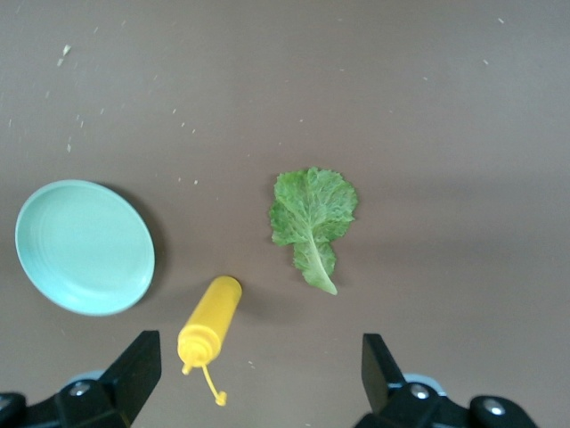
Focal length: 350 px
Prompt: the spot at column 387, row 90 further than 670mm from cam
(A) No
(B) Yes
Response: (A) No

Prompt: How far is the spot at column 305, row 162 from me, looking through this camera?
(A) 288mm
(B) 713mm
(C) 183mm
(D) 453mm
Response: (D) 453mm

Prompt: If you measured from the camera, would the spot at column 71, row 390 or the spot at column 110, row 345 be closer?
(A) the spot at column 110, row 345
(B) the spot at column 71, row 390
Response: (B) the spot at column 71, row 390

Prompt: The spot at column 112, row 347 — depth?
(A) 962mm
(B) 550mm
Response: (B) 550mm

